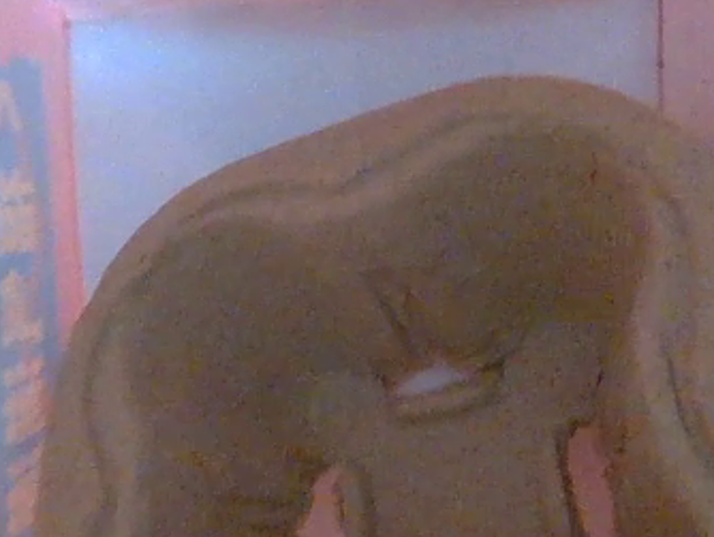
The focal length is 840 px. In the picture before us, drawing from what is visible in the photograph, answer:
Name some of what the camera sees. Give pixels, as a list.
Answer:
- carrier (469, 345)

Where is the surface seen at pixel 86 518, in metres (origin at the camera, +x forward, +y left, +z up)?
(0.097, 0.032, -0.030)

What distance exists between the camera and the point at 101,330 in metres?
0.106

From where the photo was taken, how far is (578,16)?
0.148m

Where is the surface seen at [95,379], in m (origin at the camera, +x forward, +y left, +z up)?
(0.104, 0.033, -0.014)

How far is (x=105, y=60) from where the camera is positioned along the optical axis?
6.16 inches

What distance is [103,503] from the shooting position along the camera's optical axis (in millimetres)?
98

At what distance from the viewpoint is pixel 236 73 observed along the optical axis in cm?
15.5

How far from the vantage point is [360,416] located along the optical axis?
13.5cm

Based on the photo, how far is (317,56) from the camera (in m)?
0.154

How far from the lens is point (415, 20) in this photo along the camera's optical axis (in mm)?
152
